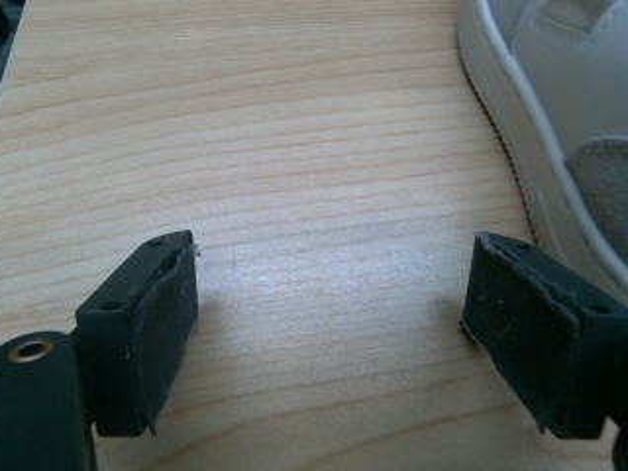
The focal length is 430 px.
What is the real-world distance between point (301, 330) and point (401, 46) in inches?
4.49

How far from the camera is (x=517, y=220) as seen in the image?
0.409ft

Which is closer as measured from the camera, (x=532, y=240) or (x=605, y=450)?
(x=605, y=450)

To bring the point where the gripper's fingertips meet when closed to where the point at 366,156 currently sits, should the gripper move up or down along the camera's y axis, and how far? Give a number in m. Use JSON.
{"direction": "up", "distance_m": 0.032}

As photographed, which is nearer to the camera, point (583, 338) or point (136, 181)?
point (583, 338)

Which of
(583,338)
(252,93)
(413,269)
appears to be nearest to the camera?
(583,338)

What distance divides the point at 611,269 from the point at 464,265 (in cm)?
3.2

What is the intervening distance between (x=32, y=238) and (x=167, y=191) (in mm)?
39

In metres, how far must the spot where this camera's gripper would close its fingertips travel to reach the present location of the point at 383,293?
0.016

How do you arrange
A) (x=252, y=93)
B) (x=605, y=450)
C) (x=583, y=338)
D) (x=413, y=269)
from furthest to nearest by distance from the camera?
(x=252, y=93) → (x=413, y=269) → (x=605, y=450) → (x=583, y=338)

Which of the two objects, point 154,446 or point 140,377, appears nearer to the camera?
point 140,377

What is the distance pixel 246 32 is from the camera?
16.1cm

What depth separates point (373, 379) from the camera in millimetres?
101

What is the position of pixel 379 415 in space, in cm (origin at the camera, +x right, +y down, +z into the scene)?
(1.5, 4.1, 9.7)

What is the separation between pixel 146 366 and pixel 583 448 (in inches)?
3.30

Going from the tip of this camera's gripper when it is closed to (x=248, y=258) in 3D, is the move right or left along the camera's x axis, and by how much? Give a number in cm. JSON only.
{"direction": "left", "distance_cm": 2.2}

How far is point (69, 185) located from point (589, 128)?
0.138 metres

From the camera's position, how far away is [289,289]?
0.365 ft

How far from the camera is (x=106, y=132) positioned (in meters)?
0.134

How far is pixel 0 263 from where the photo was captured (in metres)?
0.111

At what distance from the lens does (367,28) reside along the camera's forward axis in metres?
0.164

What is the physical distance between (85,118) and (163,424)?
0.101m

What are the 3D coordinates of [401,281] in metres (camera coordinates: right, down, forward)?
(0.023, 0.012, 0.114)

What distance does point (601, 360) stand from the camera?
0.065m

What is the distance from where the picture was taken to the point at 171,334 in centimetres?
7.6

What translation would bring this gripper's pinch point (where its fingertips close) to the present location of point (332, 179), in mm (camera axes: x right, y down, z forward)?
(2, -24, 15)

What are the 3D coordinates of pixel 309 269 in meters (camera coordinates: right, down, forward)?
(-0.001, 0.009, 0.114)
